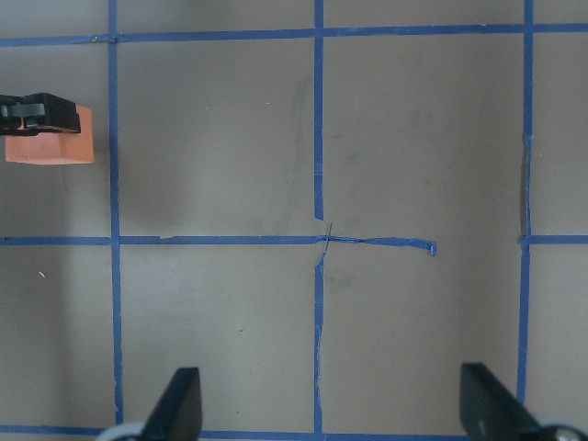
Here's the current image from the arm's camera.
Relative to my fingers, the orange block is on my left.
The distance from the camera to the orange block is 44.4 centimetres.
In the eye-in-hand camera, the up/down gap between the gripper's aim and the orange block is 10.4 centimetres up.
